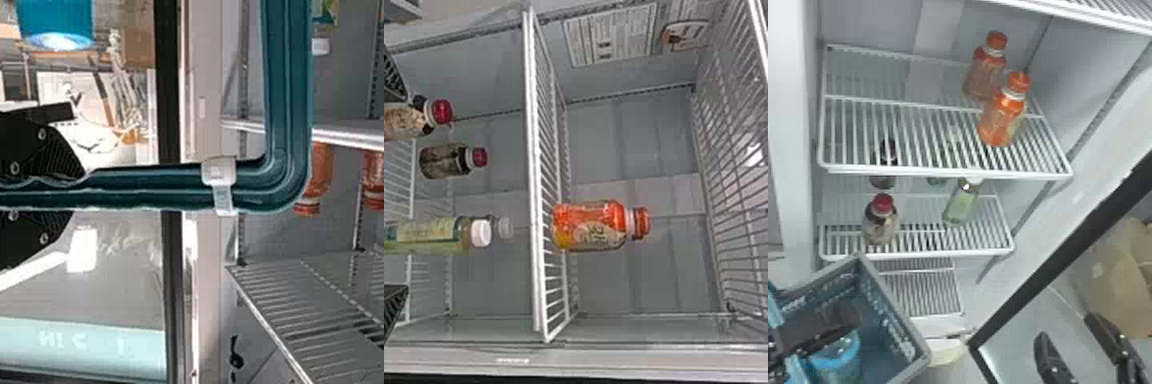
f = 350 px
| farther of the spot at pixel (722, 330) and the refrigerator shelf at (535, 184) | spot at pixel (722, 330) |
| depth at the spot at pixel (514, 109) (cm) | 80 |
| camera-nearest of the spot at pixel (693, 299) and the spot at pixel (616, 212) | spot at pixel (616, 212) |
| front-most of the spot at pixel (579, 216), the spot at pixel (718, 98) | spot at pixel (579, 216) |
